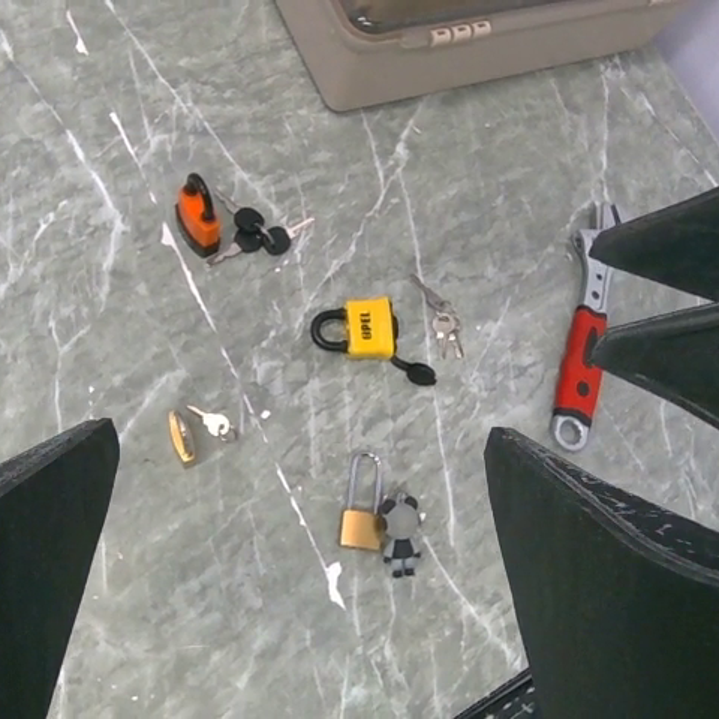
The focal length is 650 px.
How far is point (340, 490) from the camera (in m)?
0.49
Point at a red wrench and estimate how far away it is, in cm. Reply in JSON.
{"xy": [568, 418], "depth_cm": 54.2}
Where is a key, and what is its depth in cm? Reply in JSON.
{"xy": [214, 420], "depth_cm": 48.1}
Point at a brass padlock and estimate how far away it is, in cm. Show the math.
Position in the image: (361, 523)
Edge pixels: (361, 453), (361, 548)
Size in pixels = 548 - 453 = 95 px
Actual size ≈ 7.2 cm
Depth = focal length * actual size / size in pixels = 650 * 7.2 / 95 = 49.3 cm
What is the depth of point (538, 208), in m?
0.62
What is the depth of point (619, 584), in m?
0.08
